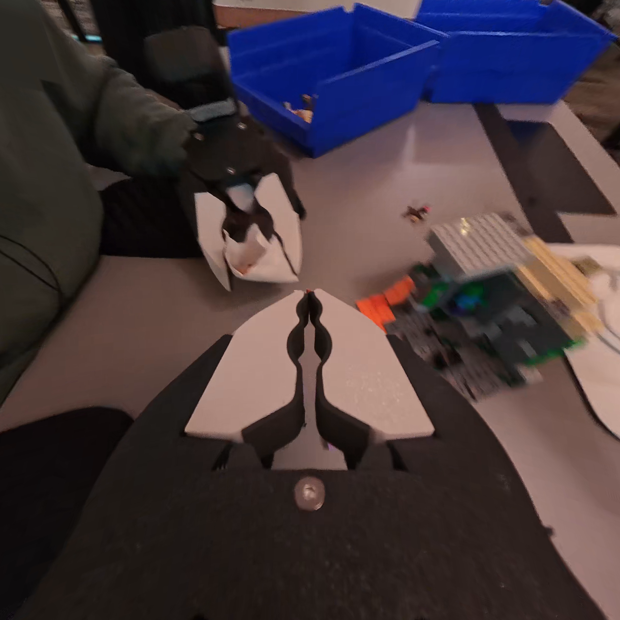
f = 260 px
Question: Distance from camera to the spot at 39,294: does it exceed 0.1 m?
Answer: yes

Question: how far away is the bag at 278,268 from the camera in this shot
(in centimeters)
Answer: 22.8 cm

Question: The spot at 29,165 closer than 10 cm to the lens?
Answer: no

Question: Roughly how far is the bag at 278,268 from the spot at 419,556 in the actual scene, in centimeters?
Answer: 20.6 cm

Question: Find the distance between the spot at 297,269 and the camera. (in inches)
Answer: 9.8 in

